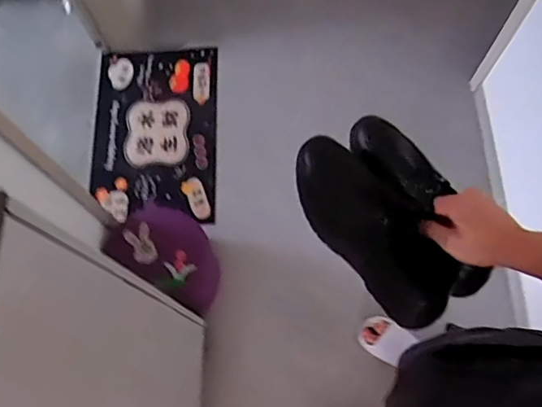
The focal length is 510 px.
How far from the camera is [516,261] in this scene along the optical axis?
561 mm

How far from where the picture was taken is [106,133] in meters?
1.87

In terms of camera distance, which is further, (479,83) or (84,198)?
(479,83)

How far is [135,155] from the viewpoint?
179.3cm

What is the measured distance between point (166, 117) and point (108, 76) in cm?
30.7

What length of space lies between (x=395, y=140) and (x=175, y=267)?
0.82 meters

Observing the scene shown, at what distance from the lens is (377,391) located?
169.1 cm

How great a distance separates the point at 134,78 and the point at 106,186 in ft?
1.43

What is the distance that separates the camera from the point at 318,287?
169.5 centimetres

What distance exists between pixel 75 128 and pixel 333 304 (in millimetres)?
1129

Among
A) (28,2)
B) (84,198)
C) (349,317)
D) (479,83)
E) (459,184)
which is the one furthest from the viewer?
(459,184)

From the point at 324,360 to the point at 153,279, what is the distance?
66.5cm

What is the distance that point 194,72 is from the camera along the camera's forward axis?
1883 millimetres

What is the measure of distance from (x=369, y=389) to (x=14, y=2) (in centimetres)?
204.7

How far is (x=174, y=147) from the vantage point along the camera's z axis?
5.878 feet

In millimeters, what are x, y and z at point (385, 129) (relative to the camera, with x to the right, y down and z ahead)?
(166, -106, 742)

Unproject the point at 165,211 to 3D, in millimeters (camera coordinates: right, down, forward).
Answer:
(-291, 21, 1416)

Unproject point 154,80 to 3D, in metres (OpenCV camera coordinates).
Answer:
(-0.427, -0.449, 1.886)

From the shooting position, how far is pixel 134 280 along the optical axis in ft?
4.49

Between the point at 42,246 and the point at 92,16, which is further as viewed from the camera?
the point at 92,16

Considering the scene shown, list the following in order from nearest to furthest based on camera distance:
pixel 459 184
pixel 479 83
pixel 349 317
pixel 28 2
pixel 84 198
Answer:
pixel 84 198
pixel 349 317
pixel 479 83
pixel 28 2
pixel 459 184

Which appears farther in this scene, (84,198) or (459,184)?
(459,184)

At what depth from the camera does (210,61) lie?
75.10 inches
